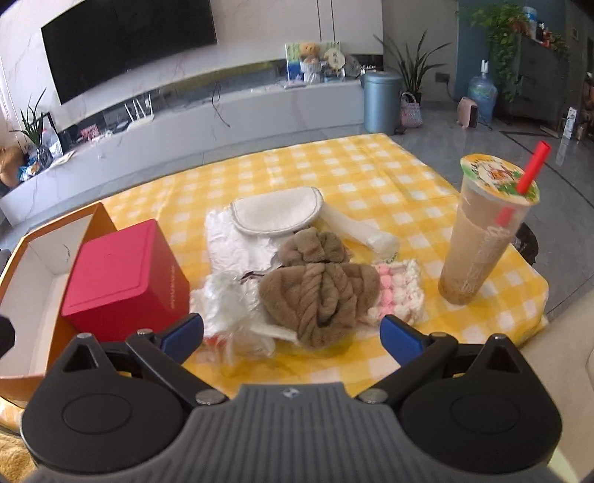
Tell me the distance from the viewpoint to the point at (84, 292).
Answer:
approximately 22.2 centimetres
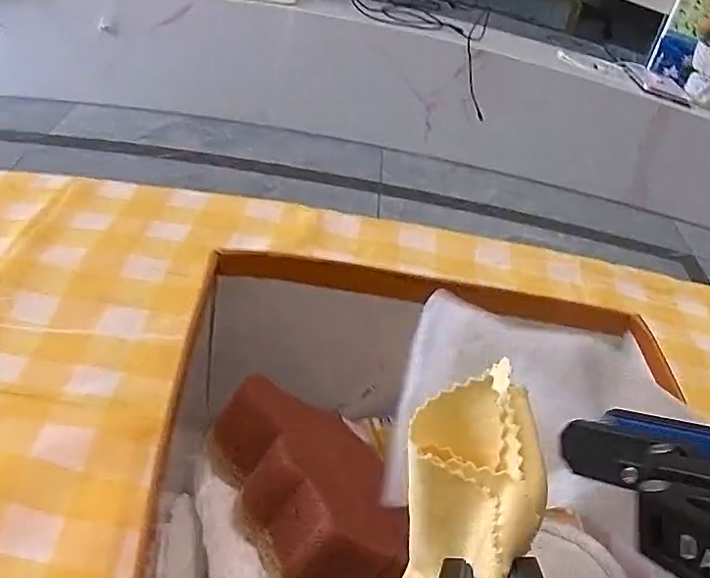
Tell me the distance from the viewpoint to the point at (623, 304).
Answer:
approximately 55.3 centimetres
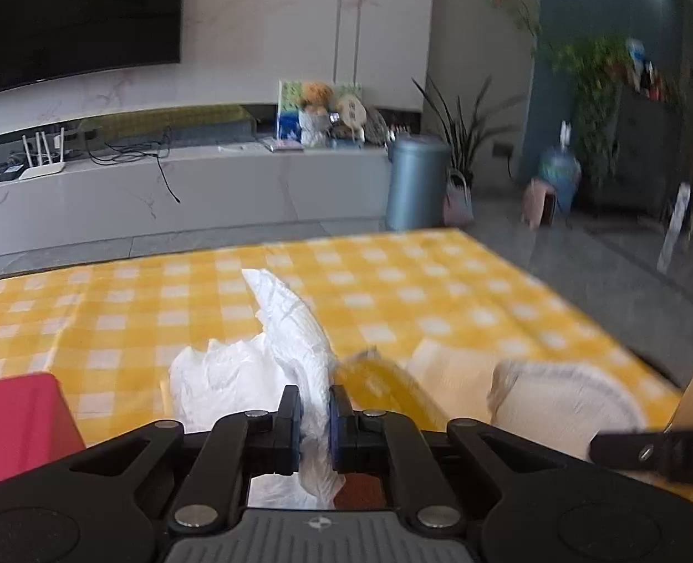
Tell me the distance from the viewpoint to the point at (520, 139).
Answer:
approximately 225.3 centimetres
